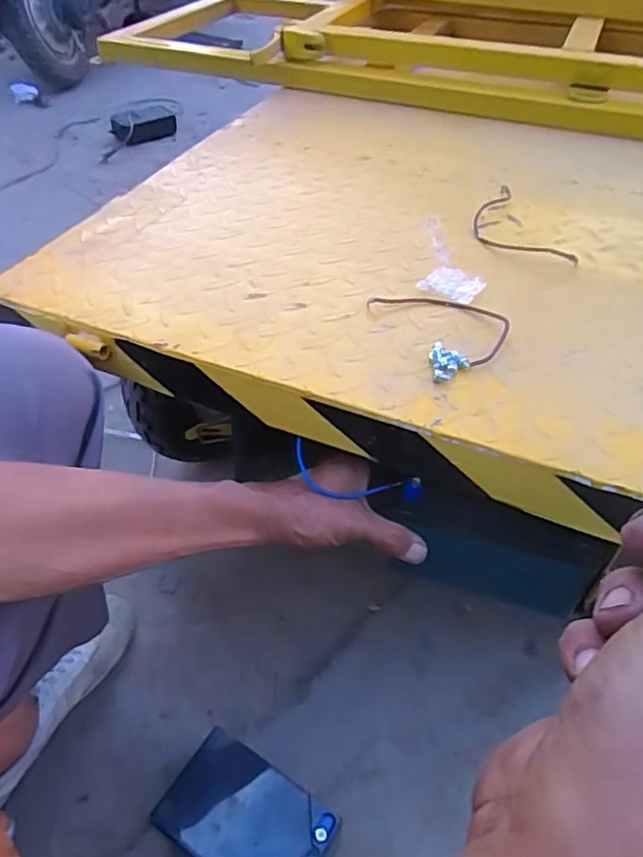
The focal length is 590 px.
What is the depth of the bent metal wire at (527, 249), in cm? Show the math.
Edge pixels: (500, 187), (577, 265)
True span ~ 10.7 cm
Span in pixels = sqrt((577 - 500)**2 + (265 - 187)**2) = 110 px
Distance = focal length * true span / span in pixels = 590 * 10.7 / 110 = 57.4 cm
